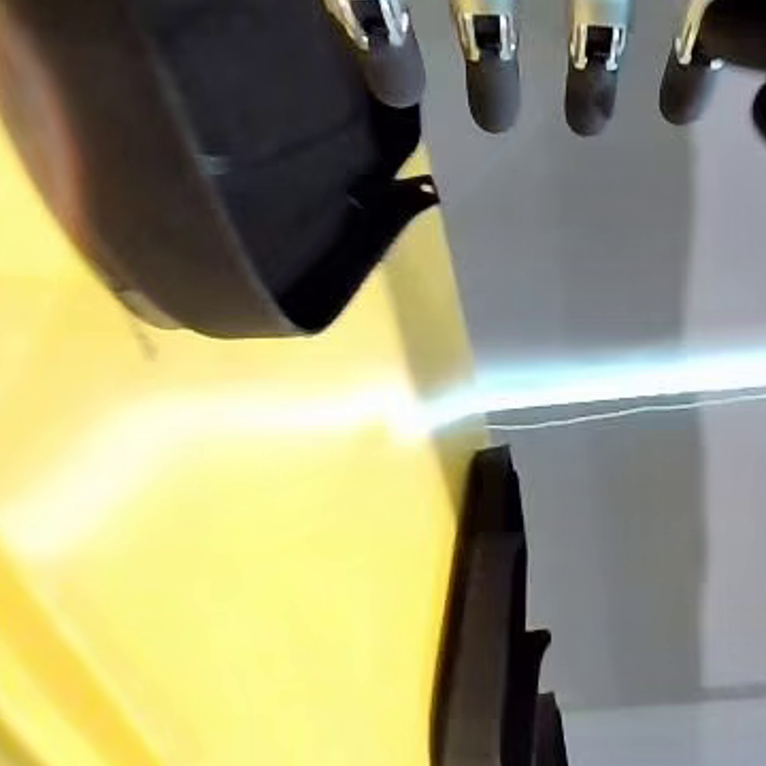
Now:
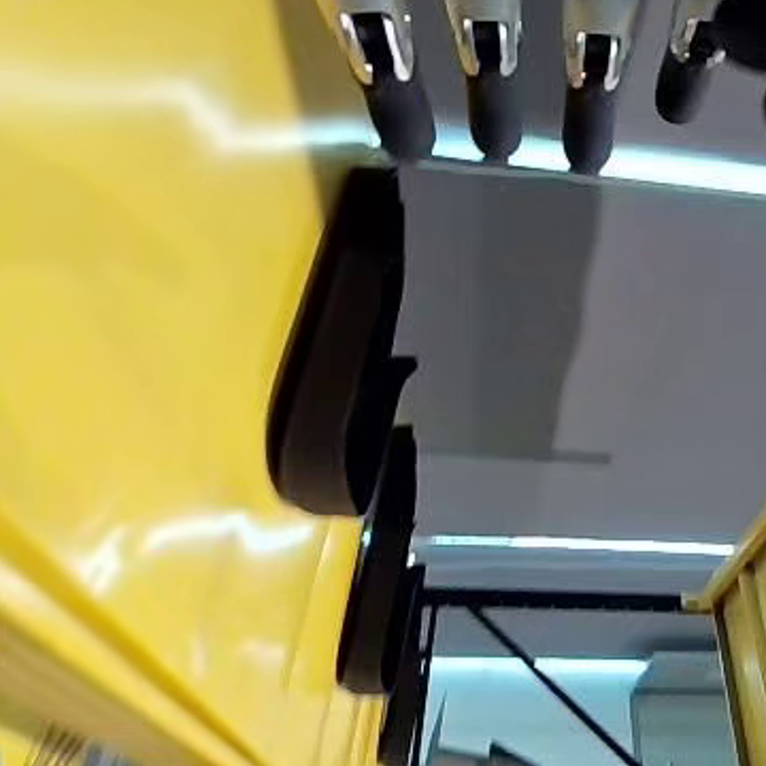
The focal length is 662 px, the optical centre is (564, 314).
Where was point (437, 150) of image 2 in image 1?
[537, 403]
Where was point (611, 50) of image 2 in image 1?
on the gripper
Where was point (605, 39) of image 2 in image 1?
on the gripper
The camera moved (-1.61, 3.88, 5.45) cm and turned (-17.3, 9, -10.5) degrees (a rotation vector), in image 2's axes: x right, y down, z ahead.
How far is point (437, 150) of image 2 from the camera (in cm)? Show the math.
In image 1: (537, 403)
Lens distortion: small
Corrected for the turn = (537, 403) rotated by (17.3, -9, 10.5) degrees = (433, 186)
Shift in y = 186 - 150 = 36 px
Pixels from centre = 186 - 314 = -128 px
Depth = (focal length · move down - pixels from centre · move ahead) / shift = (662 · 3.88 - (-128) · 5.45) / 36 = (2568.56 - (-697.6)) / 36 = 3266.16 / 36 = 90.7 cm
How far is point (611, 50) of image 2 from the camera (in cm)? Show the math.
In image 1: it moves with the camera, so can't triangulate
Depth by eye ≈ 17.9 cm
